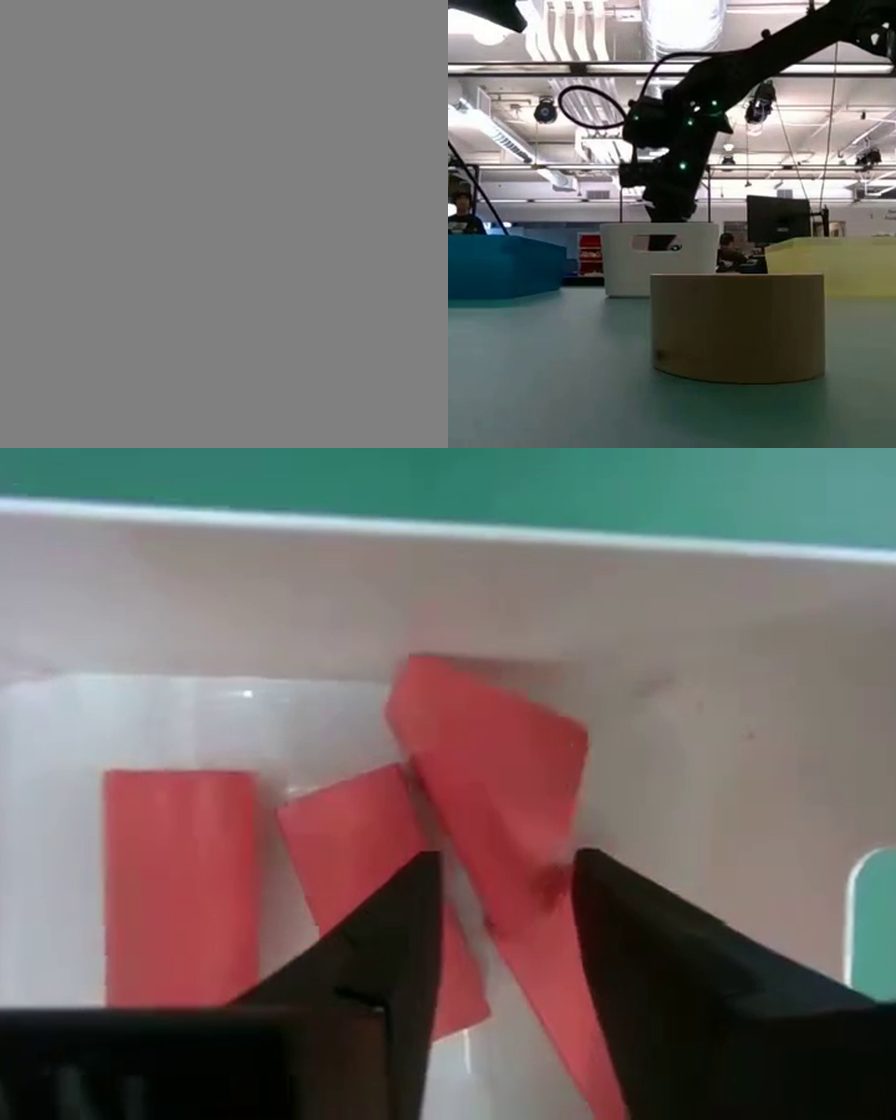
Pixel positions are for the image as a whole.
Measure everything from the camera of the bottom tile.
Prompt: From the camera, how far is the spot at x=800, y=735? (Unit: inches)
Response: 4.5 inches.

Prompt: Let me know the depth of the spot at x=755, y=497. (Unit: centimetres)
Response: 15.5 centimetres.

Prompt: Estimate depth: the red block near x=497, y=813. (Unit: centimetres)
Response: 12.3 centimetres.

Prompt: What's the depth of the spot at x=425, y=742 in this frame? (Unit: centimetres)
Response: 12.5 centimetres.

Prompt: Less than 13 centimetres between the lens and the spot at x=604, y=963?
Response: Yes.

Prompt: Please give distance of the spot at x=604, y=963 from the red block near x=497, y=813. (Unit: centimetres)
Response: 4.2 centimetres.

